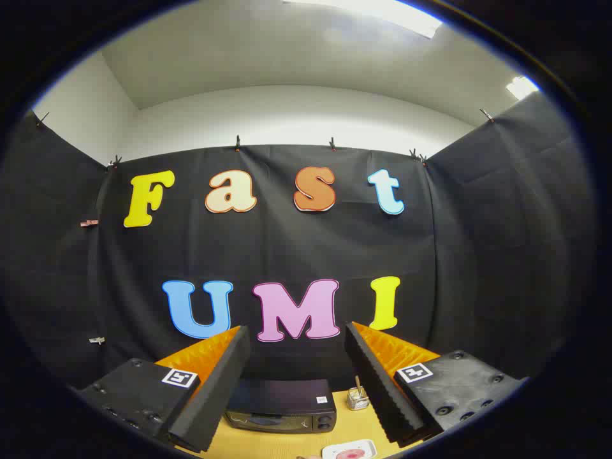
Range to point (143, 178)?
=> approximately 81.6 cm
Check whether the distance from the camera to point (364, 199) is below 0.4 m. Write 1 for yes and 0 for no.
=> 0
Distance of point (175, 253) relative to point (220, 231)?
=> approximately 22.9 cm
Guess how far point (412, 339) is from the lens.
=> approximately 83.2 cm
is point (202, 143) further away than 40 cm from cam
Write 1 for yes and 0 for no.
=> 1
